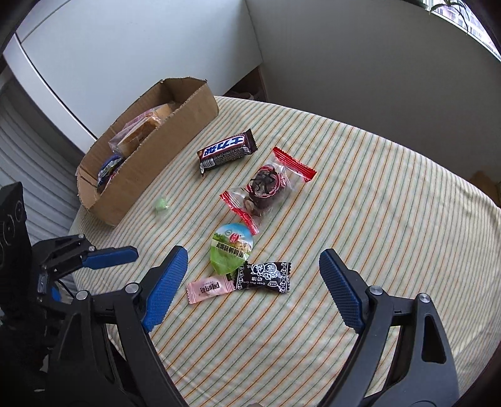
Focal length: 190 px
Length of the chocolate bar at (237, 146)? ~7.1 cm
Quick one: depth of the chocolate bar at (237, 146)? ~22.1 cm
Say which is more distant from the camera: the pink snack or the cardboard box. the cardboard box
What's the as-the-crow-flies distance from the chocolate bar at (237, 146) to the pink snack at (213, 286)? ~15.5 cm
